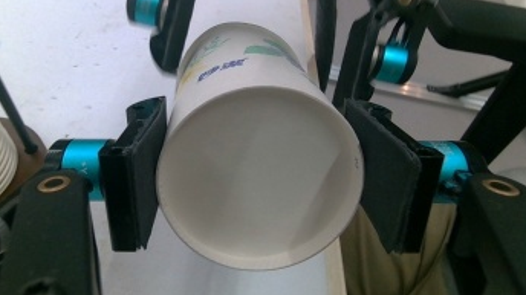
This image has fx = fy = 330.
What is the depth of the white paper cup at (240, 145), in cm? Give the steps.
Physical span: about 4.9 cm
Opposite edges: (169, 130), (361, 172)
Span in pixels = sqrt((361 - 169)^2 + (172 - 130)^2) = 197 px
Distance from the camera = focal length * physical span / span in pixels = 330 * 4.9 / 197 = 8.2 cm
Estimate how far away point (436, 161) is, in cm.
6.9
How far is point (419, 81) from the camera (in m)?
1.16
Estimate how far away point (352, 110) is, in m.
0.10
